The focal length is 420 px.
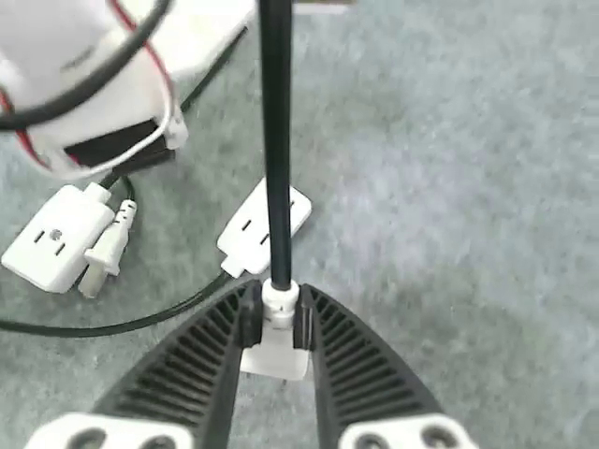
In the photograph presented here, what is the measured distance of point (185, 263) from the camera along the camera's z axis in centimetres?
23.8

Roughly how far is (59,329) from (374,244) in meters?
0.175

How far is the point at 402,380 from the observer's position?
0.089 meters

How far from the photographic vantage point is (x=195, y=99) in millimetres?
271

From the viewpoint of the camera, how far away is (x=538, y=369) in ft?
0.802

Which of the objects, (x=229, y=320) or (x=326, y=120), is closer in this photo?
(x=229, y=320)

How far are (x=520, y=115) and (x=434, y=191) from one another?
3.48 inches

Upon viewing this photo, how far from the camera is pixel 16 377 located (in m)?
0.209

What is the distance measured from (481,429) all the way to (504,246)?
105 mm

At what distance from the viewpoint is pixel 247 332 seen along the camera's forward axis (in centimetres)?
11.5

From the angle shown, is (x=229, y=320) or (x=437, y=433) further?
(x=229, y=320)

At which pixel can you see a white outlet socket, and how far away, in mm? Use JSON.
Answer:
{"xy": [246, 229], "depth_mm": 231}

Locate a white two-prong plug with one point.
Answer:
(270, 349)

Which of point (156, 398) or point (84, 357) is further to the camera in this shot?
point (84, 357)

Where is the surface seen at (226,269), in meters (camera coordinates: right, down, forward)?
(-0.038, 0.028, 0.234)

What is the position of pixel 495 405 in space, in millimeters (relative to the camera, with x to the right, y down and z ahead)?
(112, 103, 238)

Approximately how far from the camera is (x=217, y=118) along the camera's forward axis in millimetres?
269

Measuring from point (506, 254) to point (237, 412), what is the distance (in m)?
0.181

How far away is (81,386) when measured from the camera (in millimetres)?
213
